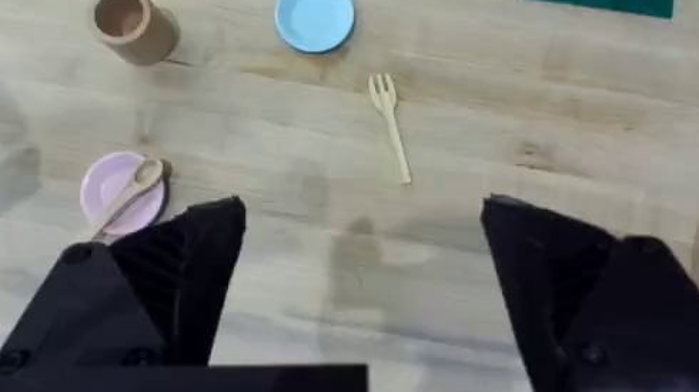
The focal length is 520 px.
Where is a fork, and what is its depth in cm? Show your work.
Pixel: (390, 126)
Edge pixels: (378, 74), (405, 182)
Size in pixels = √((405 − 378)² + (182 − 74)²) = 111 px
Physical size ≈ 11.1 cm
Depth = focal length × physical size ÷ size in pixels = 520 × 11.1 ÷ 111 = 52.0 cm
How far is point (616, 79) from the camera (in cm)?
52.5
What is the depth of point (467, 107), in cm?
52.0
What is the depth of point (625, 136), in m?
0.52
